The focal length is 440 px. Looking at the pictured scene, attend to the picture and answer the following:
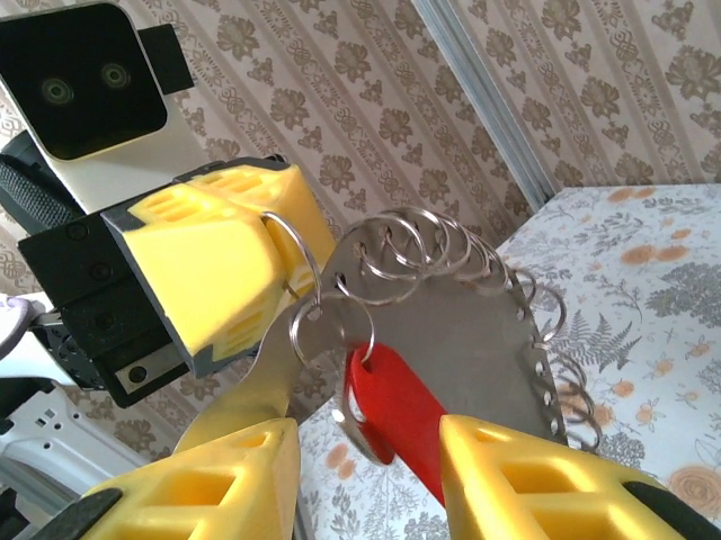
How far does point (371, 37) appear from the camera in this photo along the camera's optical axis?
775 mm

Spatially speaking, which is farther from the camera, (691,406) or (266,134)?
(266,134)

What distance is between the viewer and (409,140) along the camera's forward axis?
0.826 metres

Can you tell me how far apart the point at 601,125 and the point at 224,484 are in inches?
31.05

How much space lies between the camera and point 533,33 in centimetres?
68.0

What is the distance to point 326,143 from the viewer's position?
780 millimetres

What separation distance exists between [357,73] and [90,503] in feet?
2.667

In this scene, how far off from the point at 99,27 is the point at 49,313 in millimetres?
225

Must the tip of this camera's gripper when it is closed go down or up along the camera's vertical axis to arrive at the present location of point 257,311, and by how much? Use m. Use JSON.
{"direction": "up", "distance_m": 0.026}

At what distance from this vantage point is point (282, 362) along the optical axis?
98 mm

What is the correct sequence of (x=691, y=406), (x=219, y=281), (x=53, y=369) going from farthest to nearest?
1. (x=691, y=406)
2. (x=53, y=369)
3. (x=219, y=281)

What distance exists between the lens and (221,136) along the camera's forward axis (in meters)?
0.725

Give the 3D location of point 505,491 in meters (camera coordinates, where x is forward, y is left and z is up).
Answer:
(0.062, -0.020, -0.031)

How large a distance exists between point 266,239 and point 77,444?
0.452 meters

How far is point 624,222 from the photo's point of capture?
2.137 ft

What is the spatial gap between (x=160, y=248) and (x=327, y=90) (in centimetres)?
73.2

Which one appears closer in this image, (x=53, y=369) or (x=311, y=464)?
(x=53, y=369)

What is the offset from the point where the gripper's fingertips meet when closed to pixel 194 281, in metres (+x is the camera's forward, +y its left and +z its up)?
(0.010, 0.041, 0.033)

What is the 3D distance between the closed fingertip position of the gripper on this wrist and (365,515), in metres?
0.489

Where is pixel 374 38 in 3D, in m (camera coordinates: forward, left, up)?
(0.777, -0.019, 0.411)

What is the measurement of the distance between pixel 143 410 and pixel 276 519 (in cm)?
78.7

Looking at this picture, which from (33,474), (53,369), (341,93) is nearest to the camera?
(53,369)

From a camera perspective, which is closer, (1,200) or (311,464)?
(1,200)

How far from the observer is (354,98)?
78.3 cm

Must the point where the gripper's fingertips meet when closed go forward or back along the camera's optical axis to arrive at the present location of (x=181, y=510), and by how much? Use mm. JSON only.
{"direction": "back", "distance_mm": 34}

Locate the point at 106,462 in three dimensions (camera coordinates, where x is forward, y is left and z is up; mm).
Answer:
(435, 257, -193)

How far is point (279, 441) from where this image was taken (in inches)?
3.07
